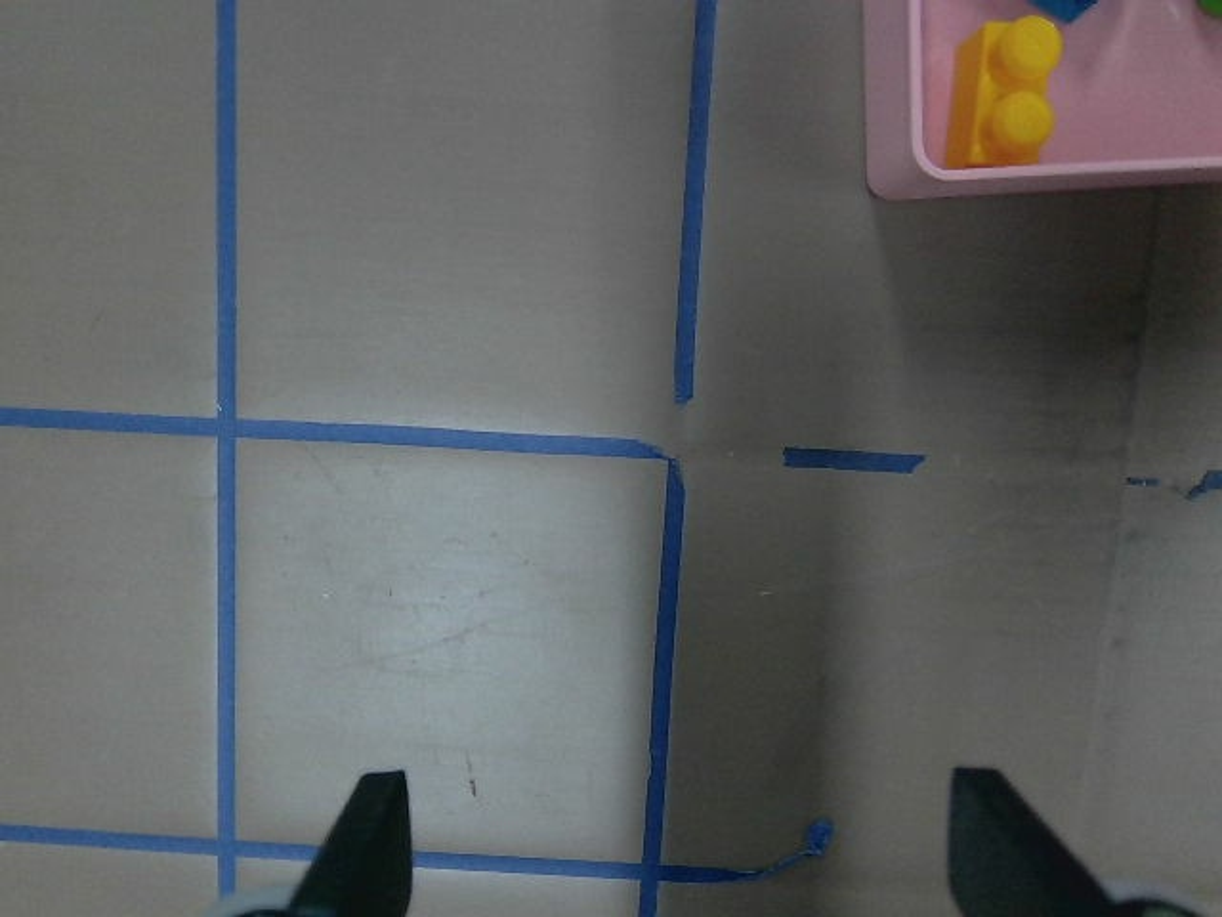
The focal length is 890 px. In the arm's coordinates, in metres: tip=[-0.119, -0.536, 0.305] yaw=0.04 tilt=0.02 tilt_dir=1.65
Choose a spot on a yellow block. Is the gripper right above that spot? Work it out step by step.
Yellow block: at (1003, 119)
Spot straight below the gripper: (644, 516)
Error right in the picture ≈ 0.160 m
Error up in the picture ≈ 0.186 m
Picture right, in the arm's axes = (cos(yaw), sin(yaw)) = (cos(0.04), sin(0.04)) = (0.999, 0.040)
Picture up, in the arm's axes = (-sin(yaw), cos(yaw)) = (-0.040, 0.999)
Move = error right × picture right + error up × picture up = 0.160 × (0.999, 0.040) + 0.186 × (-0.040, 0.999) = (0.152, 0.192) m
Goal = tip + move = (-0.119, -0.536) + (0.152, 0.192) = (0.033, -0.344) m
Length of the move = √(0.152² + 0.192²) = 0.245 m
Lined up (within 0.02 m)? 0.245 ≥ 0.02, so no
